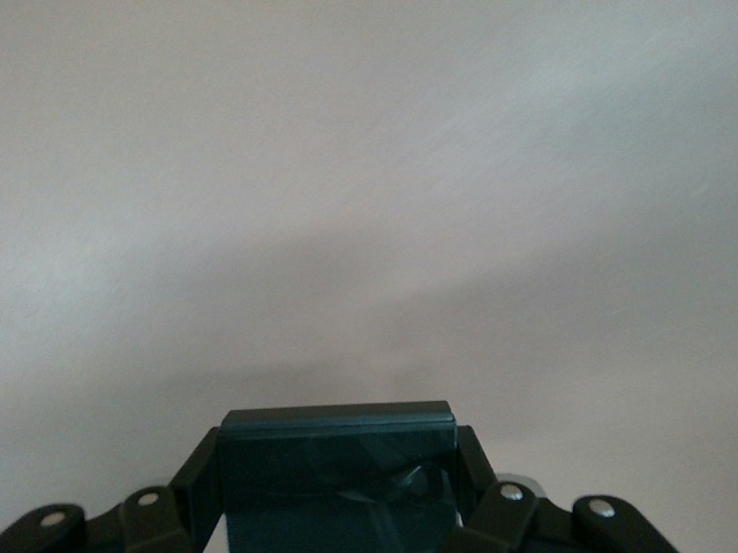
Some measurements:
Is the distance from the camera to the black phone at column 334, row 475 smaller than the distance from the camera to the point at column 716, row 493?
Yes.
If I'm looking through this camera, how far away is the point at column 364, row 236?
Approx. 23.5 centimeters.
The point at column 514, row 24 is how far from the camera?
Approx. 21.7 centimeters.
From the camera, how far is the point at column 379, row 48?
Approx. 21.9 centimeters.
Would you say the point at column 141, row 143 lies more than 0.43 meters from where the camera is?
No.
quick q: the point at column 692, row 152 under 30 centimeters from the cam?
Yes.
